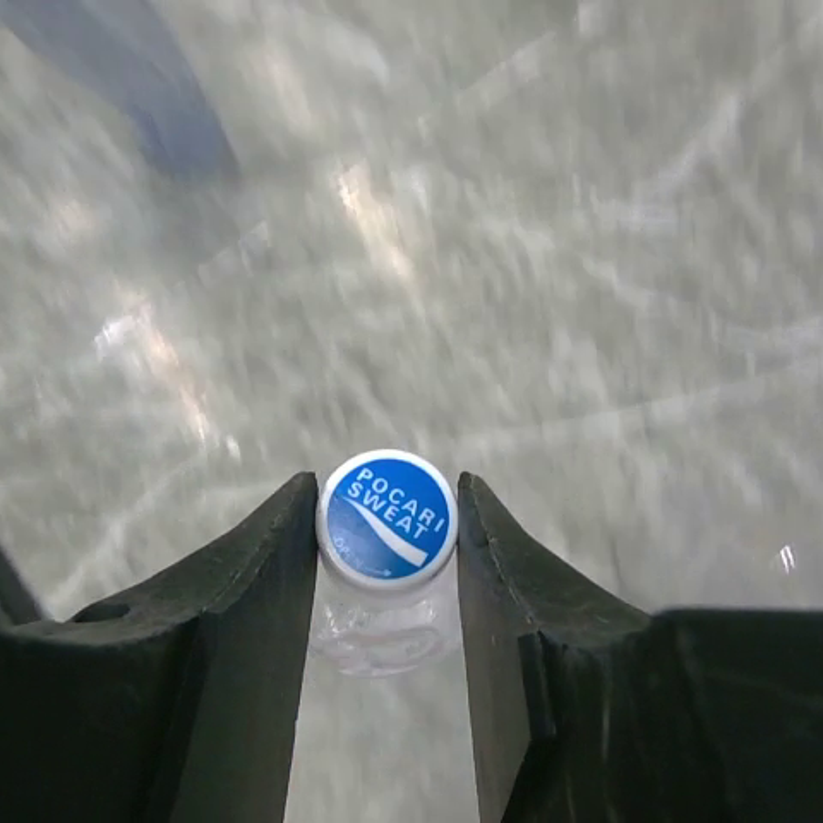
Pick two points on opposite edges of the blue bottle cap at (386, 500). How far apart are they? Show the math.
True span ≈ 2.8 cm
Edges: (386, 450), (386, 590)
Apparent span = 590 - 450 = 140 px
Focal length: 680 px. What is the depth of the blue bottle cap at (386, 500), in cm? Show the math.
Depth = focal length * true span / apparent span = 680 * 2.8 / 140 = 13.6 cm
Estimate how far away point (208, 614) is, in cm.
7.3
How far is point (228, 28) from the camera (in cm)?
35.2
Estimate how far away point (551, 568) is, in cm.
9.1
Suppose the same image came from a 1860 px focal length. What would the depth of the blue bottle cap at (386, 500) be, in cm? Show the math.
Depth = focal length * true span / apparent span = 1860 * 2.8 / 140 = 37.2 cm
